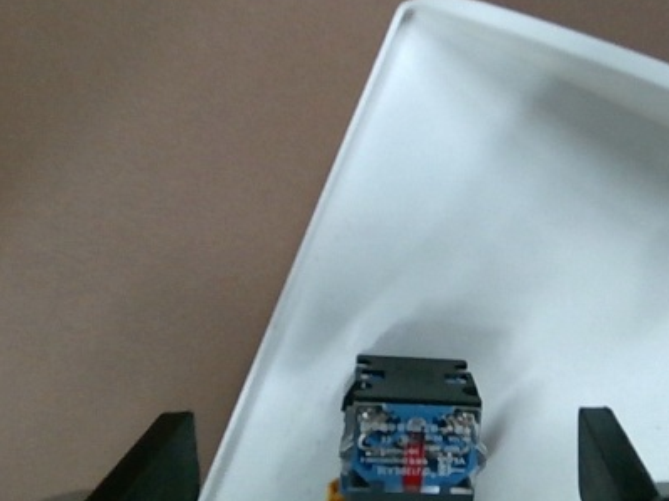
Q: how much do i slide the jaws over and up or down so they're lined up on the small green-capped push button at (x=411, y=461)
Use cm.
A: right: 0.6; down: 0.8
